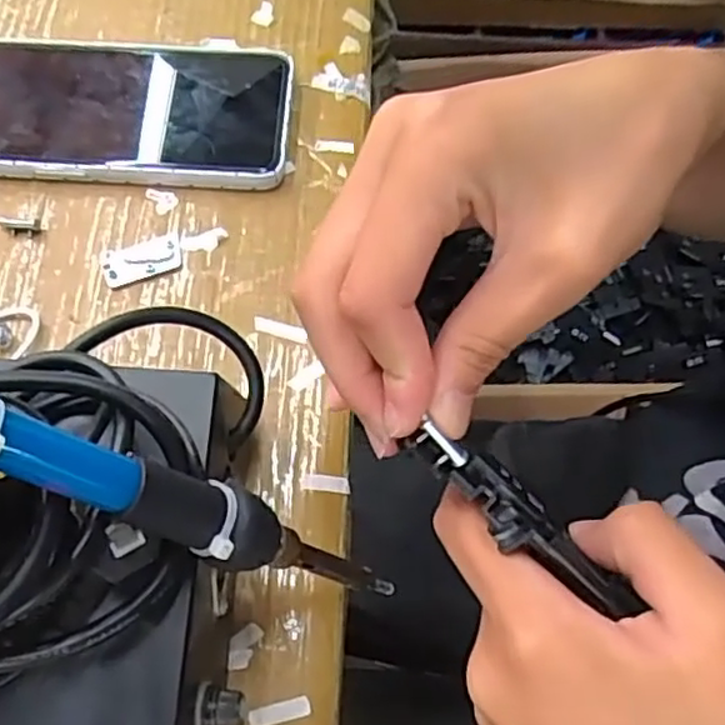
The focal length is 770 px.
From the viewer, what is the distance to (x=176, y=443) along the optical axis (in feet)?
0.71

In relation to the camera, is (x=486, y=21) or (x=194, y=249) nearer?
(x=194, y=249)

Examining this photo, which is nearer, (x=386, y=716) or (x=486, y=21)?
(x=386, y=716)

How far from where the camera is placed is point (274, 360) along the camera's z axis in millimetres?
312

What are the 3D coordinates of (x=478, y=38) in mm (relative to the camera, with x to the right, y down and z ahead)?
(139, -401, 978)

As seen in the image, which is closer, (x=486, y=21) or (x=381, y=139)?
(x=381, y=139)

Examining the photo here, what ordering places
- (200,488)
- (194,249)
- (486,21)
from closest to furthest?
1. (200,488)
2. (194,249)
3. (486,21)

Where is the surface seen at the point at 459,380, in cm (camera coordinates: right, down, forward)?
(2.4, 0.5, 20.0)

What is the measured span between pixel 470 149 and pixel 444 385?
0.06 metres

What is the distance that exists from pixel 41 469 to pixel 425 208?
0.11 meters

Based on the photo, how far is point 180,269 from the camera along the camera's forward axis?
325 millimetres

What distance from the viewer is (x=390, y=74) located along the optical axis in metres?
0.92

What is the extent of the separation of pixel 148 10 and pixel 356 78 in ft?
0.39

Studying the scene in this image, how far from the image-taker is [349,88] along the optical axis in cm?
38.3

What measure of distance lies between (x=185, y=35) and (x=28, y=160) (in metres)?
0.11

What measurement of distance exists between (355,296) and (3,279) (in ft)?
0.68

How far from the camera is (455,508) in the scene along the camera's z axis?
210mm

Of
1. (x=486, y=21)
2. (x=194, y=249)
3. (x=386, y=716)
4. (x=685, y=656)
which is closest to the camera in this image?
(x=685, y=656)

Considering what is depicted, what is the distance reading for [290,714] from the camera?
252mm

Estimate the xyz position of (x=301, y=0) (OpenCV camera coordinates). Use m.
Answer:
(-0.033, -0.192, 0.408)

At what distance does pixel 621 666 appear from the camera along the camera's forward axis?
176mm

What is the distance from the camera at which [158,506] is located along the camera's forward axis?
7.52 inches

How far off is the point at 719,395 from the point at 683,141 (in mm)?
276
